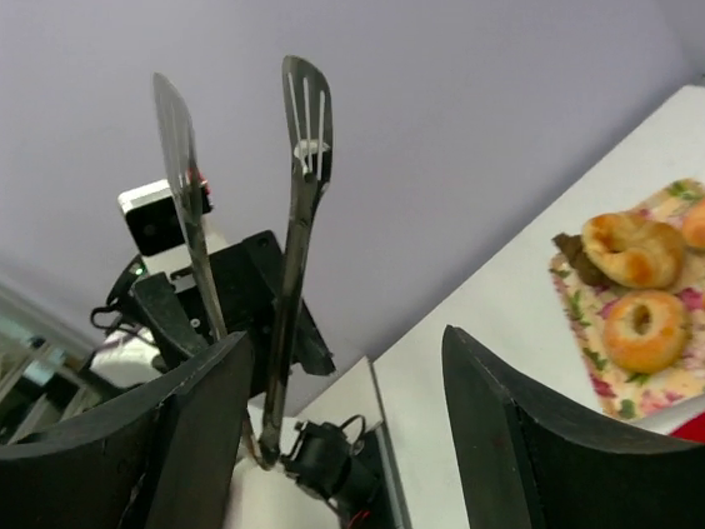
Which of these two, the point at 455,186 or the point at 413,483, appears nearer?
the point at 413,483

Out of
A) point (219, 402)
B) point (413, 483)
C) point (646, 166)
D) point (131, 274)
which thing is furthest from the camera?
point (646, 166)

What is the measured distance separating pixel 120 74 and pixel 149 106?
0.181 feet

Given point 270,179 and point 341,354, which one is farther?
point 341,354

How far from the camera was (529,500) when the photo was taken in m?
0.071

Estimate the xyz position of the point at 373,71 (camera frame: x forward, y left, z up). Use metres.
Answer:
(0.738, -0.031, 0.287)

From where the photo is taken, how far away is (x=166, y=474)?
0.086 meters

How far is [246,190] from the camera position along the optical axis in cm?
79.3

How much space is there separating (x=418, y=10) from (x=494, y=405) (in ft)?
2.412

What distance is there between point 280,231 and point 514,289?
387 millimetres

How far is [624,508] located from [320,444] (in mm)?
625

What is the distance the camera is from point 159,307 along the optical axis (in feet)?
1.017

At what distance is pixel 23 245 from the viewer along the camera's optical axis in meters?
0.800

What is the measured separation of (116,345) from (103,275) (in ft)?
0.927

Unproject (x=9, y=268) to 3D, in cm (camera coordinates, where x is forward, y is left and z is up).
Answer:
(81.4, 56.2, -0.6)

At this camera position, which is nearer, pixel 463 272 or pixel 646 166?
pixel 646 166

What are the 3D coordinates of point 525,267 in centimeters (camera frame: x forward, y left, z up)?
(76.8, -27.2, -0.4)

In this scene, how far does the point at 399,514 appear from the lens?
63.0 centimetres

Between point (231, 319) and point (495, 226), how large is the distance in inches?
24.75

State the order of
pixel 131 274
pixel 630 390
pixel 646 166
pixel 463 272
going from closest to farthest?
1. pixel 131 274
2. pixel 630 390
3. pixel 646 166
4. pixel 463 272

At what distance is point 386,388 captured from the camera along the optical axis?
838 millimetres

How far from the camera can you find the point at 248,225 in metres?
0.816

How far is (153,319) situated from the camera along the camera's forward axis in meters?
0.304
